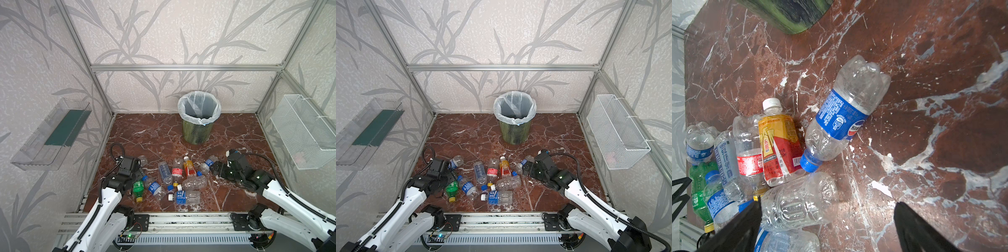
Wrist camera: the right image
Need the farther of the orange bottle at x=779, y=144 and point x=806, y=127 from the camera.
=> Point x=806, y=127.
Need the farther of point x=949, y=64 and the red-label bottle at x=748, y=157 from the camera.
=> The red-label bottle at x=748, y=157.
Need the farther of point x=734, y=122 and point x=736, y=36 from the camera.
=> Point x=736, y=36.
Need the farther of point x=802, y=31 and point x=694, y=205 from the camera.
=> Point x=694, y=205.
